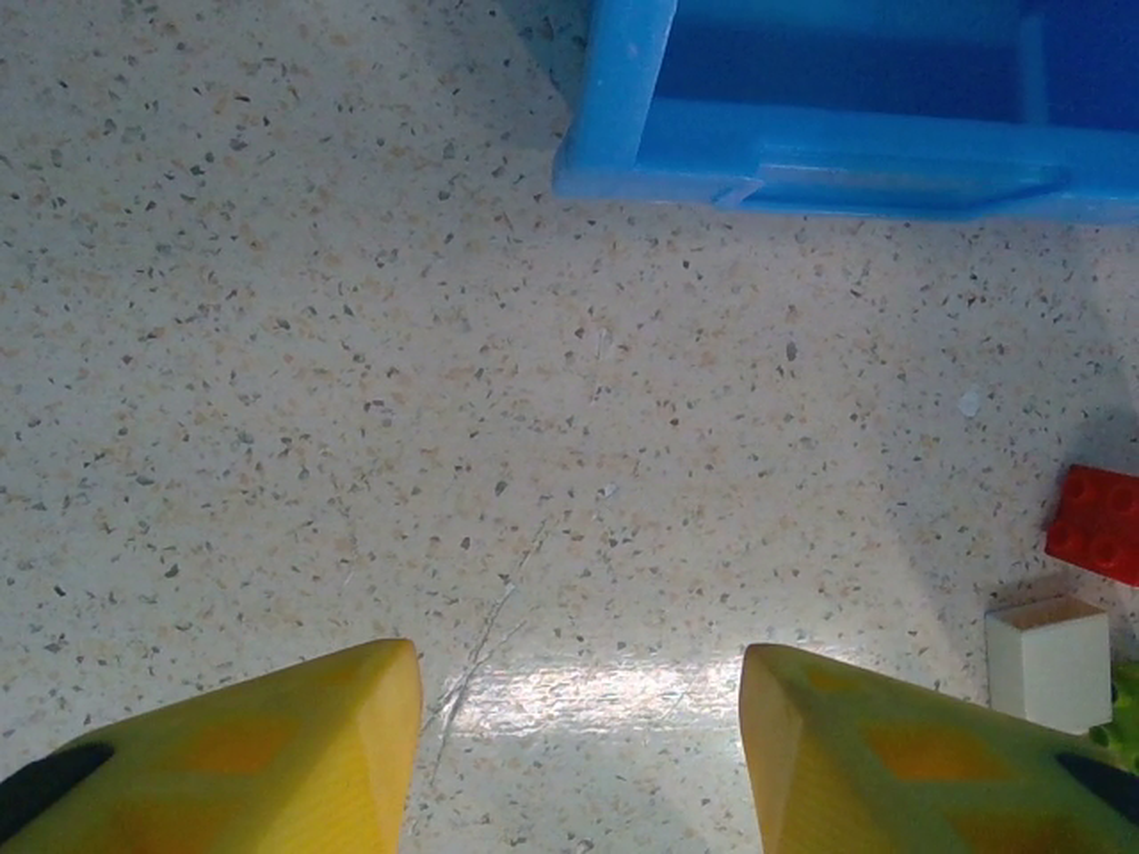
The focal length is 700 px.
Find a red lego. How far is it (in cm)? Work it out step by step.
Position in the image: (1093, 534)
Edge pixels: (1090, 570), (1110, 472)
Size in the image = sqrt((1110 - 1090)**2 + (570 - 472)**2) = 100 px
Real size ~ 3.1 cm
Depth = focal length * real size / size in the image = 700 * 3.1 / 100 = 21.7 cm
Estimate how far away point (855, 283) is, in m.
0.207
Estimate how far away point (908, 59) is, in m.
0.197
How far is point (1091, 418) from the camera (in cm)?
22.6
